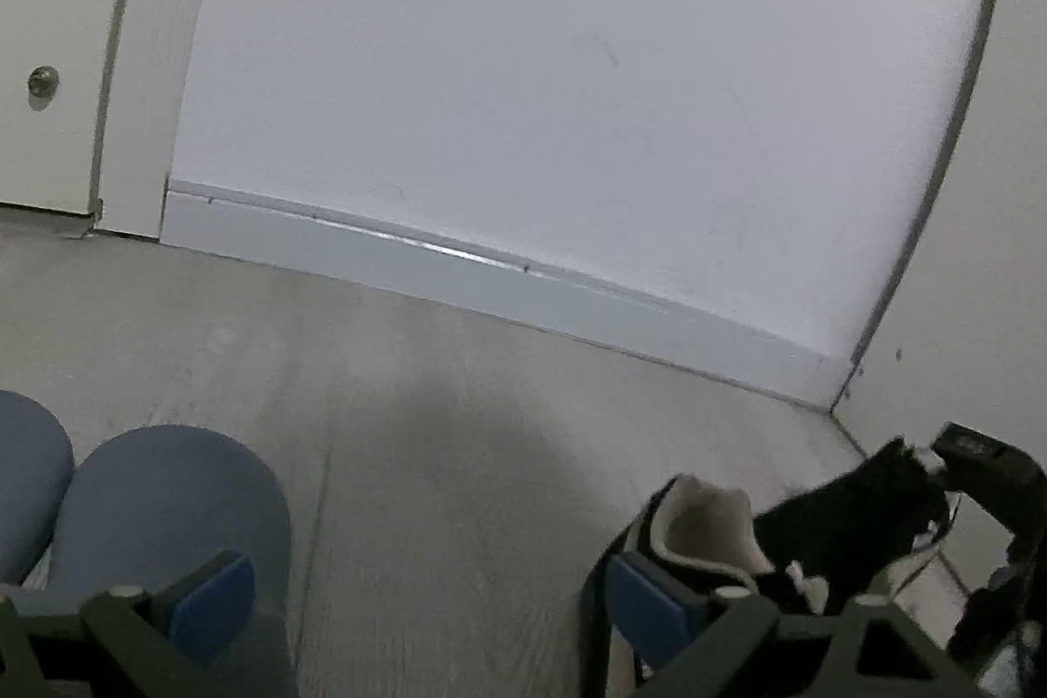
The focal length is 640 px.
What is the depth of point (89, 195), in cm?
49.4
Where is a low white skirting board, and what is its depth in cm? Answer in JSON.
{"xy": [205, 218], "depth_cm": 50.8}
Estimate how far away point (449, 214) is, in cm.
52.1
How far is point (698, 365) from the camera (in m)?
0.579
